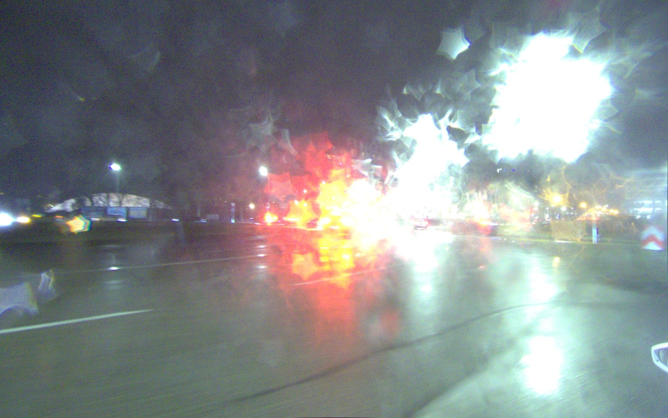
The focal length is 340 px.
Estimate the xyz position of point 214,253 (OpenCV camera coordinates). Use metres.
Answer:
(-3.99, 1.31, 11.16)

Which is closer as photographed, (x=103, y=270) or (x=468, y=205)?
(x=103, y=270)

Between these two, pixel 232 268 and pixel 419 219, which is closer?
pixel 232 268

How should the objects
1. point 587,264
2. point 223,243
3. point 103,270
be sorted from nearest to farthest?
point 103,270, point 587,264, point 223,243

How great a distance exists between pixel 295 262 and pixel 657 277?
8643mm

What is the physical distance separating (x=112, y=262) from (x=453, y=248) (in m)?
42.5

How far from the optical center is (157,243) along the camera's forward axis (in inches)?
522

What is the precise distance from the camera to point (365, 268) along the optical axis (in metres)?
8.73

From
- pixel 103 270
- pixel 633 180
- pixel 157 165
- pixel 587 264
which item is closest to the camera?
pixel 103 270

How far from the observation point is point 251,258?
1025 centimetres

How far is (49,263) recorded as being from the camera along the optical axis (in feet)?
29.0

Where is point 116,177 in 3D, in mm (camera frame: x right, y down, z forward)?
(-50304, -7519, 78074)

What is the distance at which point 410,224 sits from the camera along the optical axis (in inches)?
1713

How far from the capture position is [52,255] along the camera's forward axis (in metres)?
10.1

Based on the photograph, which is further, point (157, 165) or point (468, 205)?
point (468, 205)

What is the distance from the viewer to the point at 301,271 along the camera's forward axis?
8.20 meters

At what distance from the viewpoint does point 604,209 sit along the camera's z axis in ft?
38.4

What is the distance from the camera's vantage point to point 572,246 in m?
14.7

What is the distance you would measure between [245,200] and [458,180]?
43518 millimetres

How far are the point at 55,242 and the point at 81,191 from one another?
256 ft

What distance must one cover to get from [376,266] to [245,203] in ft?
213

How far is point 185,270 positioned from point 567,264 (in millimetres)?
10665

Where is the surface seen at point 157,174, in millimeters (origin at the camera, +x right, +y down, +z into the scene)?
(-12173, -2420, 23248)
